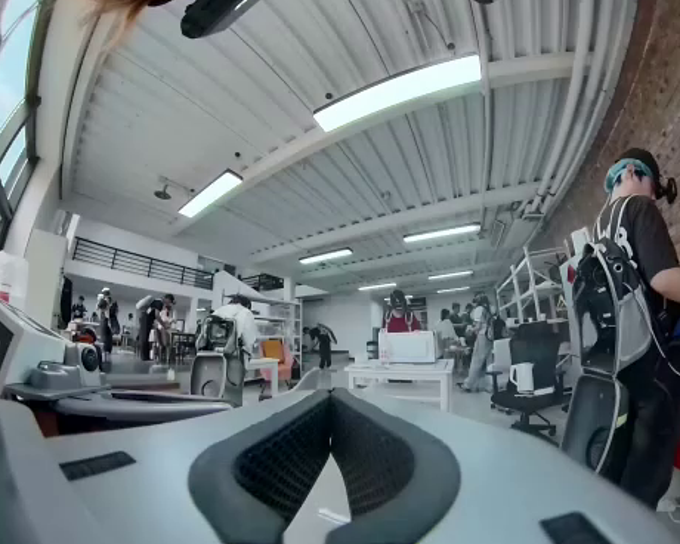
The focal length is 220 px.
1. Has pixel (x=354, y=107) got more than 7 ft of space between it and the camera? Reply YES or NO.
NO
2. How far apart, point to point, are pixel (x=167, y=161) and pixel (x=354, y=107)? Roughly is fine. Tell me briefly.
The straight-line distance between pixel (x=167, y=161) and pixel (x=354, y=107) is 7 ft.
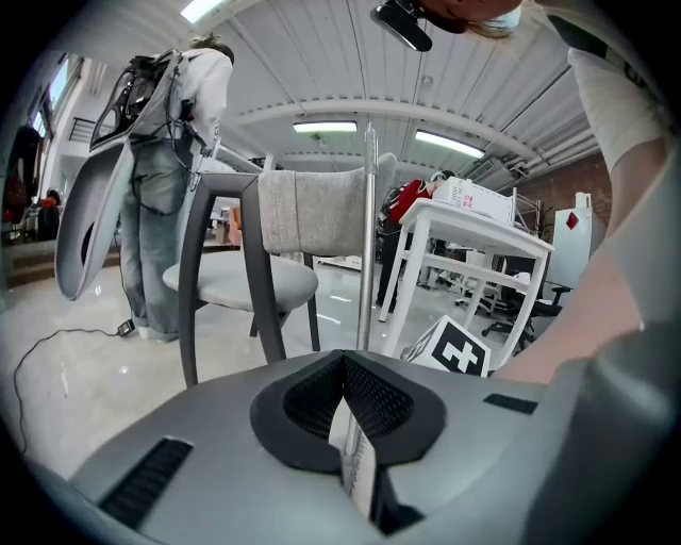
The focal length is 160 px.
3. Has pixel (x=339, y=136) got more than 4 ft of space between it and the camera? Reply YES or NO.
YES
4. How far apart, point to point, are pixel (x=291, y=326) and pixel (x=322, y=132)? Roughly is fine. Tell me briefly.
The straight-line distance between pixel (x=291, y=326) and pixel (x=322, y=132) is 13 ft.
